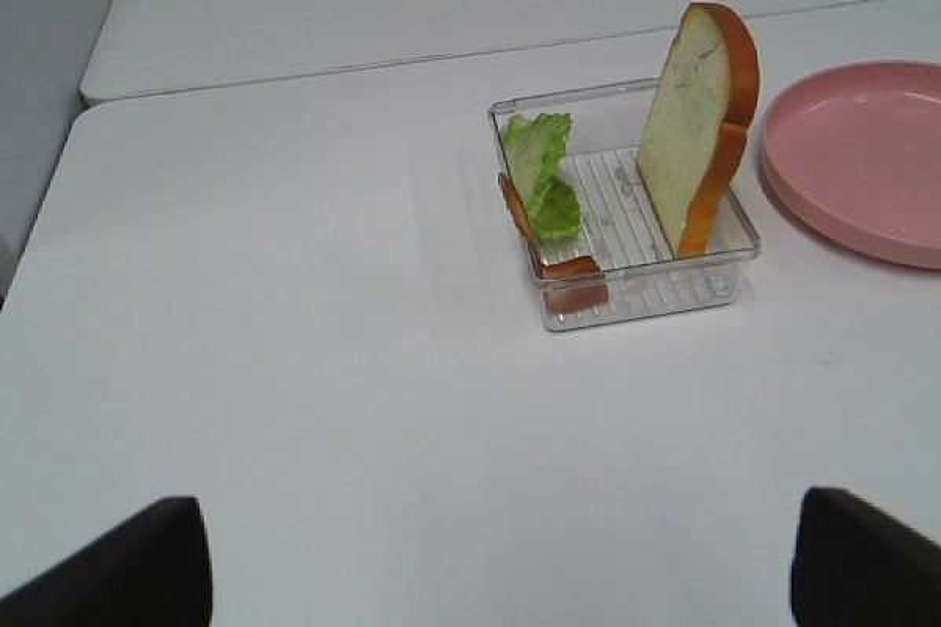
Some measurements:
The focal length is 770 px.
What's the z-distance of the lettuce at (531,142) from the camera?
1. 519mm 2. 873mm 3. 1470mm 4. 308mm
1
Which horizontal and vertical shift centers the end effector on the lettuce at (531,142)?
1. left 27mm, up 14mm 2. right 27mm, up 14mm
2
